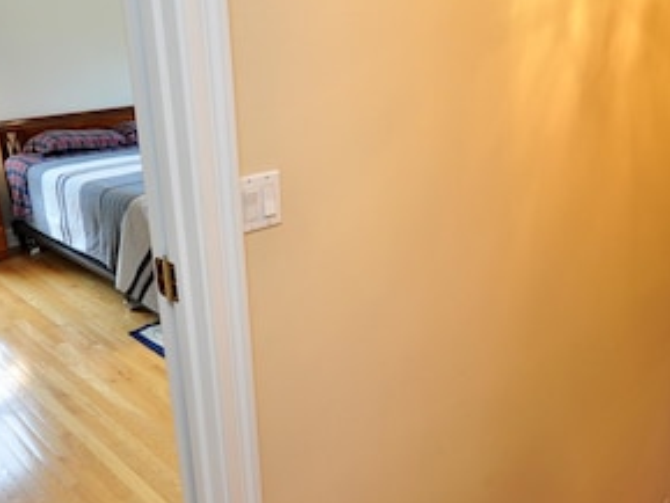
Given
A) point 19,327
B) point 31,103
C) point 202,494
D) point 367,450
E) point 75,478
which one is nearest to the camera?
point 202,494

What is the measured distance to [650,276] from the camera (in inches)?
108

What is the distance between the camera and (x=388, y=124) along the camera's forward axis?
135 centimetres

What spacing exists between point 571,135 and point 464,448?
0.98m

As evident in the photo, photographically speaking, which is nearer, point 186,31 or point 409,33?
point 186,31

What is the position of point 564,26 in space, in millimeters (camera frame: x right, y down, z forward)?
(601, -589, 1731)

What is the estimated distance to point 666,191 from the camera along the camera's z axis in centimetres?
260

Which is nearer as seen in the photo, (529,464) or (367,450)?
(367,450)

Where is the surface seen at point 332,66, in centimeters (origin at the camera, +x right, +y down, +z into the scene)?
(-1, -35, 122)

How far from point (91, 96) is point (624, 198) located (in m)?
4.44

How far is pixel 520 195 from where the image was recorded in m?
1.80

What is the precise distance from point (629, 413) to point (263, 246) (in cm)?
236

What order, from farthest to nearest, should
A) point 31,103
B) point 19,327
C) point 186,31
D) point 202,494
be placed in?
point 31,103, point 19,327, point 202,494, point 186,31

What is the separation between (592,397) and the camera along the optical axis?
8.39 ft

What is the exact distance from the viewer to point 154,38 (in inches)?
40.5

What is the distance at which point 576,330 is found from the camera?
2302 millimetres

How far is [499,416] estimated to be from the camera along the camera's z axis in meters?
2.03

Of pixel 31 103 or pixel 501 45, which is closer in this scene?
pixel 501 45

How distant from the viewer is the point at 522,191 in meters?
1.80

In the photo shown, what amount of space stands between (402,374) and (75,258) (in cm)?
339

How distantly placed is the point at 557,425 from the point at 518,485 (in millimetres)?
279

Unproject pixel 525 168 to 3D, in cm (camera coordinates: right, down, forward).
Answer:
(52, -23, 178)

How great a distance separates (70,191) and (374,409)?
3.17 m
